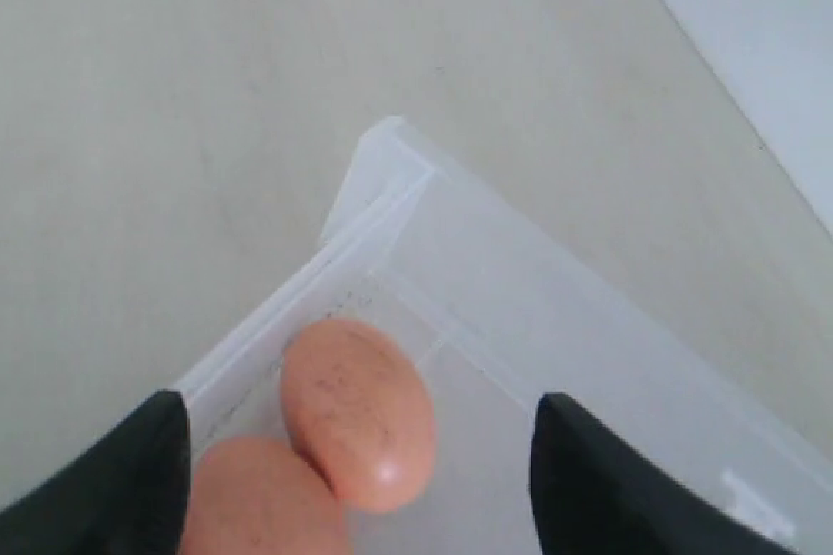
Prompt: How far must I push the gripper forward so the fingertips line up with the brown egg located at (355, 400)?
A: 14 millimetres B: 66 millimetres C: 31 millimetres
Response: B

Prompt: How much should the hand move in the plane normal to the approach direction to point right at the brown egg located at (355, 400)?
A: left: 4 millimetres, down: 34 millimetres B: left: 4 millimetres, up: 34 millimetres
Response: A

